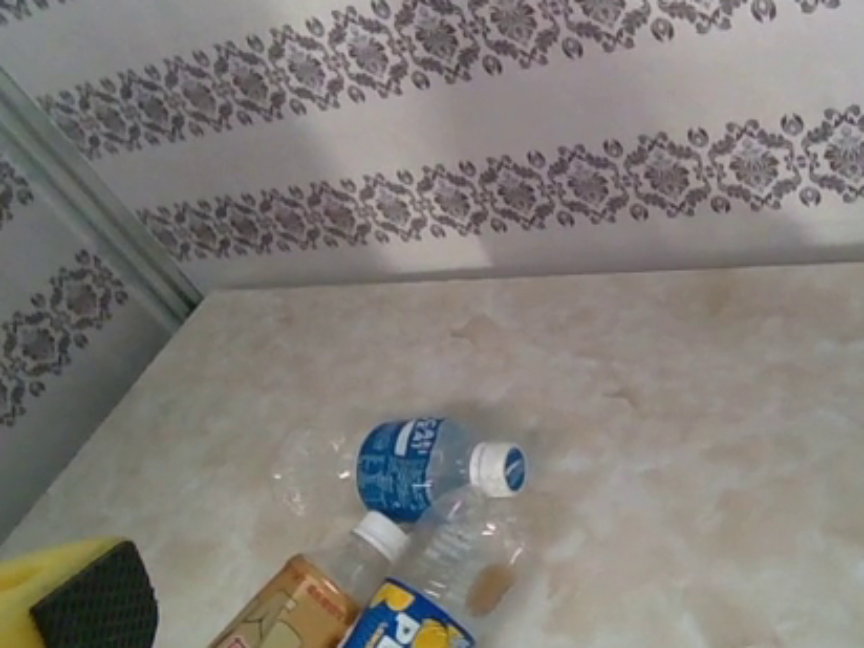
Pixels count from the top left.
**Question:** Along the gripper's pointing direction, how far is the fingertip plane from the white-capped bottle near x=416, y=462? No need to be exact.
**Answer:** The gripper's remaining advance to be level with the white-capped bottle near x=416, y=462 is 31 centimeters.

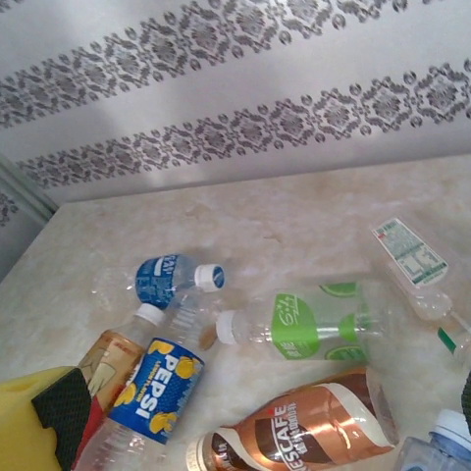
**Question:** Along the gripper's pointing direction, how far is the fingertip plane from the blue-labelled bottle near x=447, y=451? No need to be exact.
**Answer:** The gripper's remaining advance to be level with the blue-labelled bottle near x=447, y=451 is 9 centimeters.

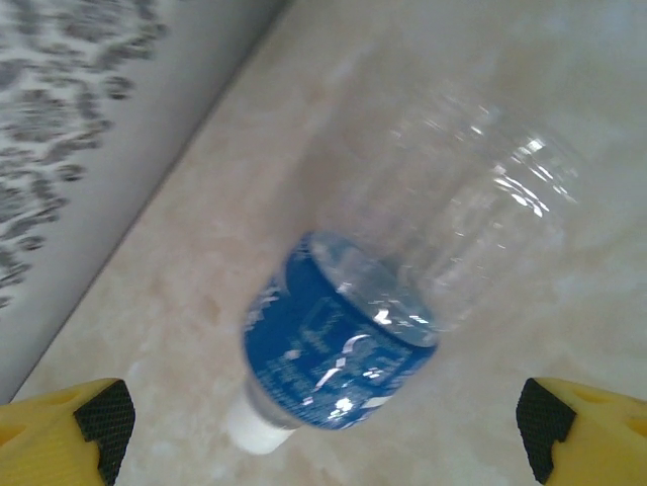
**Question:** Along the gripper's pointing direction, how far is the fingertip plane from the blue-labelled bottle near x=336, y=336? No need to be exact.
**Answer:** The gripper's remaining advance to be level with the blue-labelled bottle near x=336, y=336 is 3 centimeters.

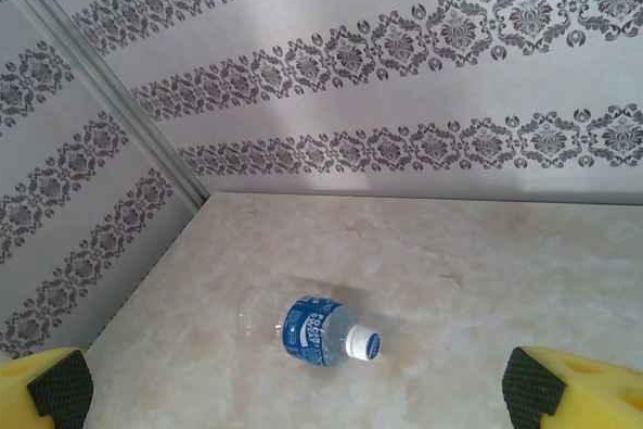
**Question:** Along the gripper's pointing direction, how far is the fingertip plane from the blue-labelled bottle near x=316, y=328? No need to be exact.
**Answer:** The gripper's remaining advance to be level with the blue-labelled bottle near x=316, y=328 is 25 centimeters.

